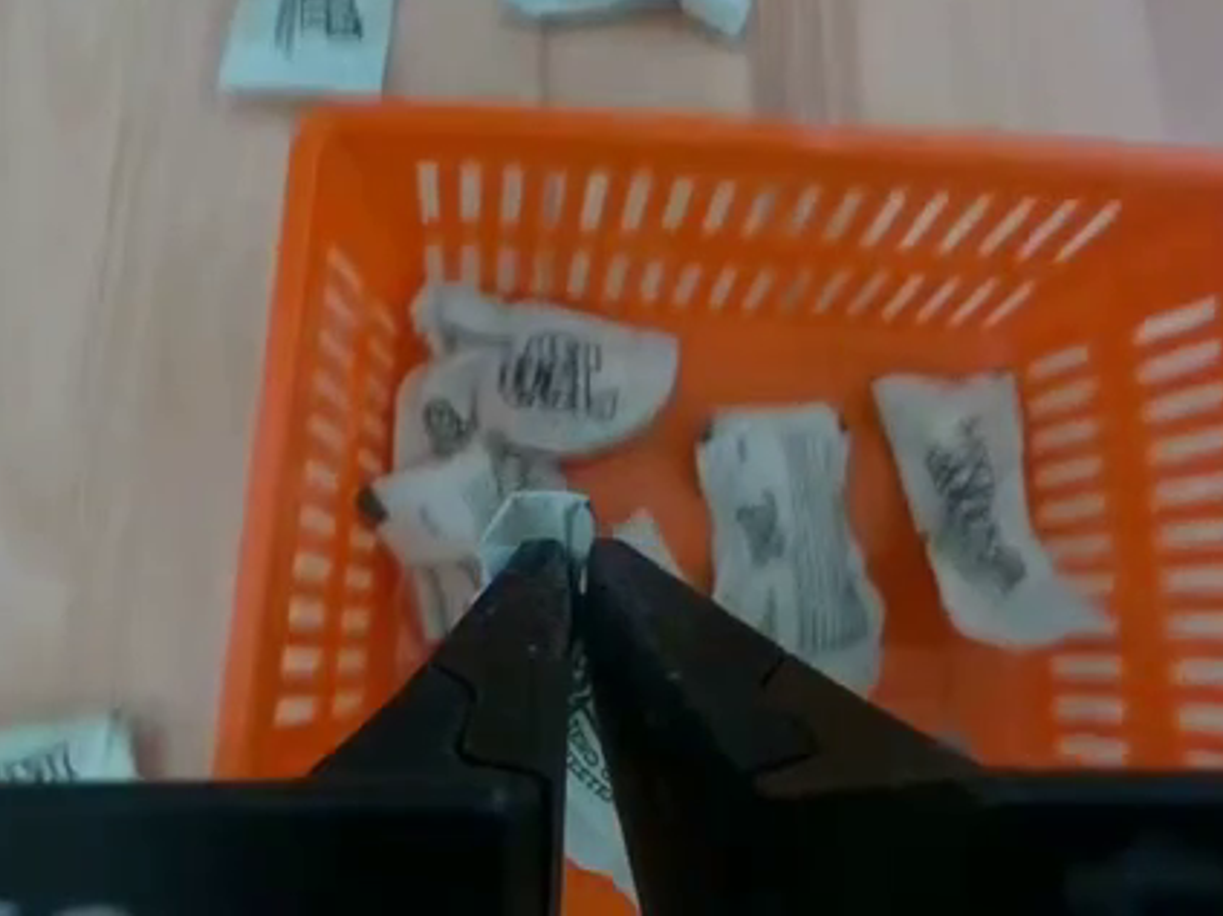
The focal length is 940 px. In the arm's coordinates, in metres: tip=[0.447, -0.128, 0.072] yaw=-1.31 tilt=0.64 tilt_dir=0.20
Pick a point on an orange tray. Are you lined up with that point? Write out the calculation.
Orange tray: at (1198, 267)
Spot straight below the gripper: (519, 613)
Error right in the image: about 0.106 m
Error up in the image: about 0.050 m
Image right, in the arm's axes = (cos(yaw), sin(yaw)) = (cos(-1.31), sin(-1.31)) = (0.258, -0.966)
Image up, in the arm's axes = (-sin(yaw), cos(yaw)) = (0.966, 0.258)
Move = error right * image right + error up * image up = 0.106 * (0.258, -0.966) + 0.050 * (0.966, 0.258) = (0.076, -0.089) m
New position = tip + move = (0.447, -0.128) + (0.076, -0.089) = (0.523, -0.217) m
Distance to move = sqrt(0.076^2 + (-0.089)^2) = 0.117 m
Lined up (within 0.02 m)? 0.117 >= 0.02, so no
